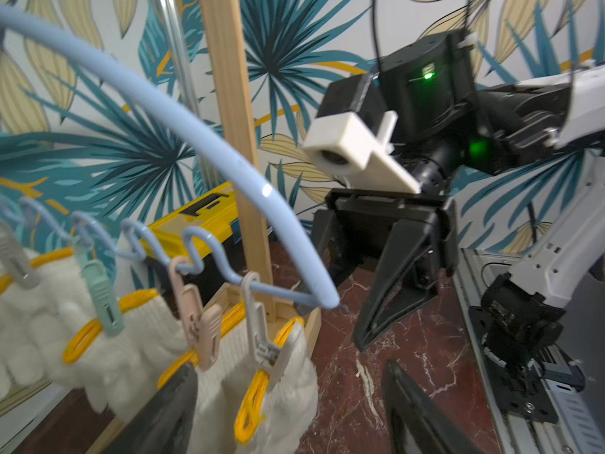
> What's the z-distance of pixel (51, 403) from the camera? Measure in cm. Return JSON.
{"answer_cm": 44.4}
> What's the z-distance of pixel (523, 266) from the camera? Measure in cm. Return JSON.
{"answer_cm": 40.3}
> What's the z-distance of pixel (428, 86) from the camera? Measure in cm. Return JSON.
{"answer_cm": 19.8}
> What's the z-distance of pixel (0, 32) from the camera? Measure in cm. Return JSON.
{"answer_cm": 36.2}
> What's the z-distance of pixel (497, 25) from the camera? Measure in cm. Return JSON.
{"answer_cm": 50.6}
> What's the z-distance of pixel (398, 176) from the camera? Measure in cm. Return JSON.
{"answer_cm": 17.8}
